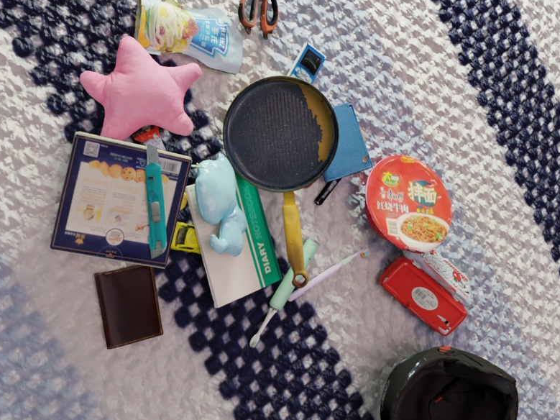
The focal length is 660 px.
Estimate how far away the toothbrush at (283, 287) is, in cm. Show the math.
Opposite edges: (314, 239), (251, 347)
Physical size parallel to the image plane ≈ 22.4 cm
Size in pixels = √((314 - 251)² + (347 - 239)²) = 125 px
Distance = focal length · physical size / size in pixels = 660 · 22.4 / 125 = 118.3 cm
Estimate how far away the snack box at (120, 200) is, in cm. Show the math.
Opposite edges: (134, 144), (108, 258)
Physical size parallel to the image plane ≈ 18.2 cm
Size in pixels = √((134 - 108)² + (258 - 144)²) = 117 px
Distance = focal length · physical size / size in pixels = 660 · 18.2 / 117 = 102.7 cm
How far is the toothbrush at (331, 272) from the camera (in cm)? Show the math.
Opposite edges: (288, 297), (368, 249)
Physical size parallel to the image plane ≈ 17.3 cm
Size in pixels = √((368 - 288)² + (297 - 249)²) = 93 px
Distance = focal length · physical size / size in pixels = 660 · 17.3 / 93 = 122.8 cm
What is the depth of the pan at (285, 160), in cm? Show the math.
Opposite edges: (224, 116), (308, 277)
Physical size parallel to the image plane ≈ 30.8 cm
Size in pixels = √((308 - 224)² + (277 - 116)²) = 182 px
Distance = focal length · physical size / size in pixels = 660 · 30.8 / 182 = 111.7 cm
